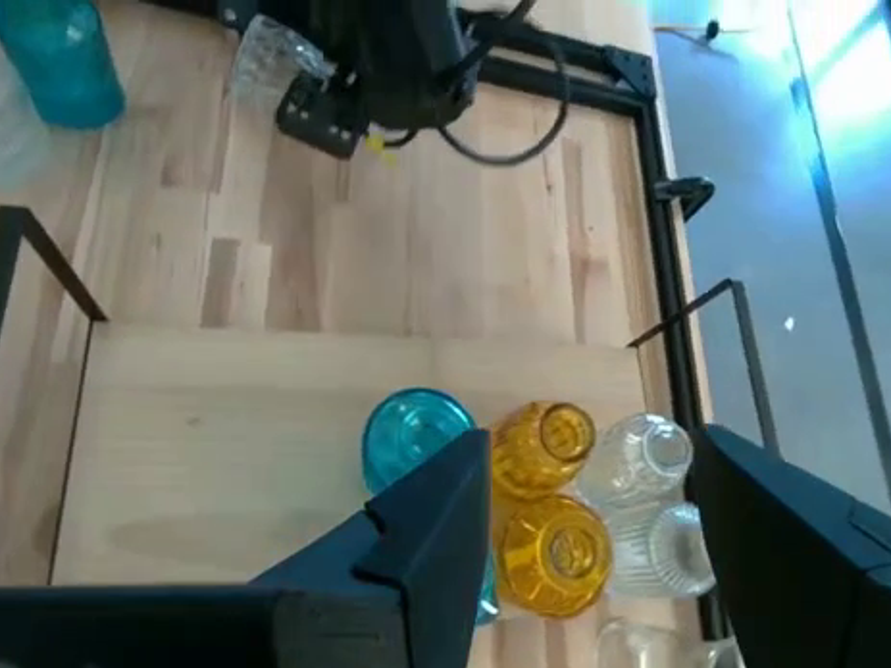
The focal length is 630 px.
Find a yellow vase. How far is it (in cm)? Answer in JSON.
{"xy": [555, 555], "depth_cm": 35.8}
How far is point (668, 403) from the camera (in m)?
0.59
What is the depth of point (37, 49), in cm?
41.2
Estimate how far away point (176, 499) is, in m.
0.38
